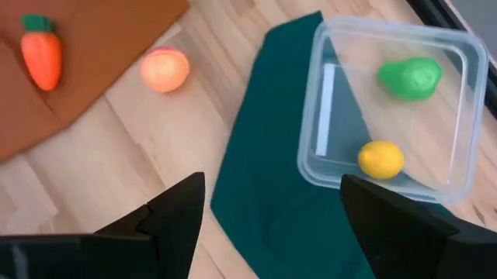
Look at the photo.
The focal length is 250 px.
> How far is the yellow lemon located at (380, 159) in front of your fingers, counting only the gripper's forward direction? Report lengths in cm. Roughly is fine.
15 centimeters
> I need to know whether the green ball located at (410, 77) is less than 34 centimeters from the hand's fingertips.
yep
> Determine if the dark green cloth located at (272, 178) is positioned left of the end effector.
nope
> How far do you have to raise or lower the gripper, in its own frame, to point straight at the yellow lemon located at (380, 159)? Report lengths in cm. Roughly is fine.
down: 6 centimeters
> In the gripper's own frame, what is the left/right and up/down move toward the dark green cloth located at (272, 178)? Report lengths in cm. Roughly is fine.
right: 2 centimeters, then down: 10 centimeters
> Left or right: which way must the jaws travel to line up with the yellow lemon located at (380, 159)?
right
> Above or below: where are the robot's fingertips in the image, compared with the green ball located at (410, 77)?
below
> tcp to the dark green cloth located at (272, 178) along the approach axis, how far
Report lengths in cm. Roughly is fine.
18 centimeters
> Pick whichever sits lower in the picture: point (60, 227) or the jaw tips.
point (60, 227)
